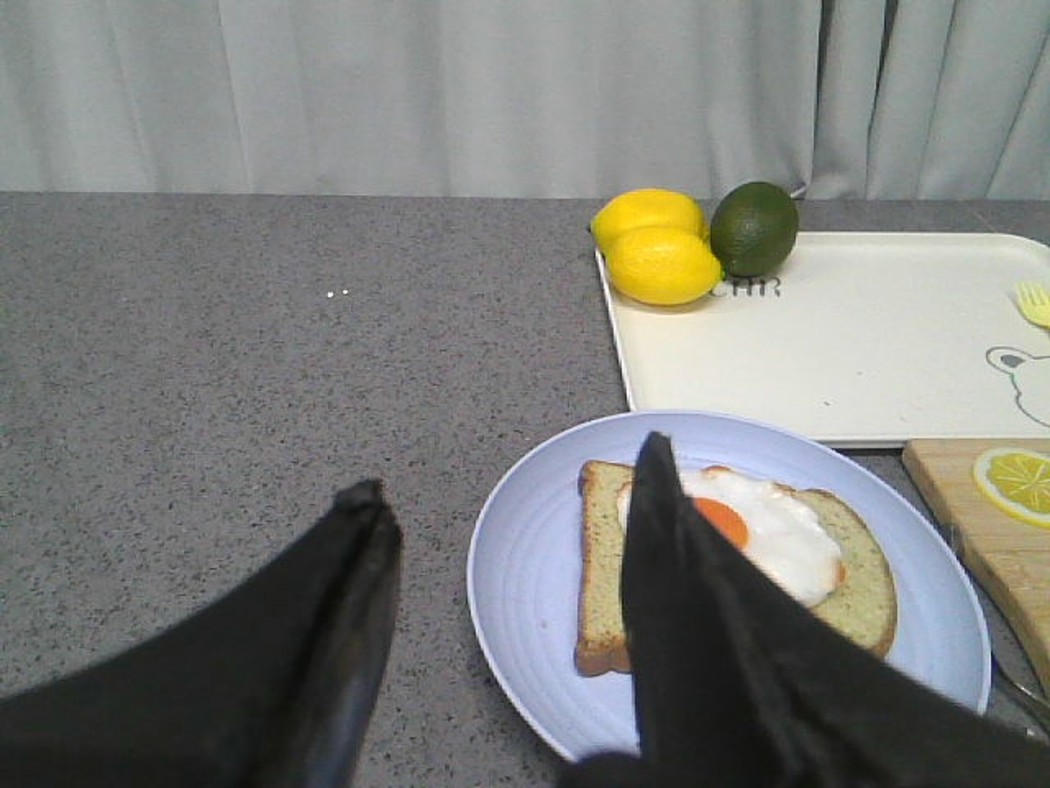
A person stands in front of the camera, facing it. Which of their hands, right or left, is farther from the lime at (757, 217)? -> Right.
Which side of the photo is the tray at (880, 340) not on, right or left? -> Left.
